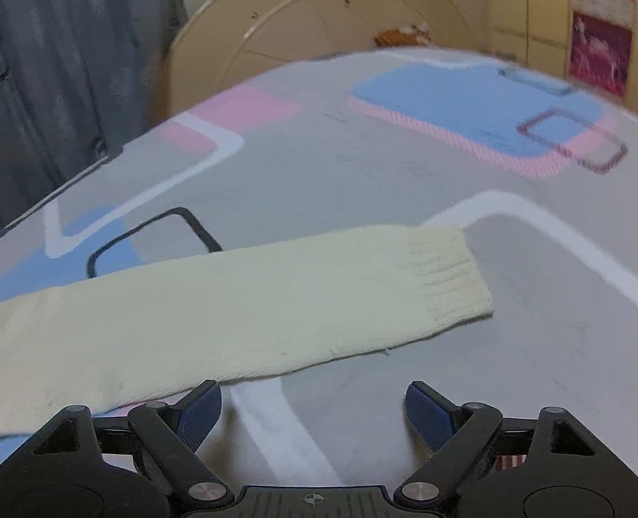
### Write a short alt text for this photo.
A cream knitted item lies on a patterned grey cloth in front of an open black robot gripper.

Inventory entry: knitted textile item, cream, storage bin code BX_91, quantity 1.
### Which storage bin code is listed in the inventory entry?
The listed storage bin code is BX_91.

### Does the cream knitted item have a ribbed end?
Yes, it does.

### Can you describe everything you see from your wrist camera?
A cream knitted piece of fabric with a ribbed end, like a sleeve or sock, lies across a grey cloth patterned with blue, pink, white and dark rounded shapes. My two black gripper fingers are open at the bottom of the view. Behind the cloth are a curved tan panel, a dark grey-blue curtain-like fabric on the left and a reddish picture on the right.

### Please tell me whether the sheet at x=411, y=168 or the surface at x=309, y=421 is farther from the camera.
the sheet at x=411, y=168

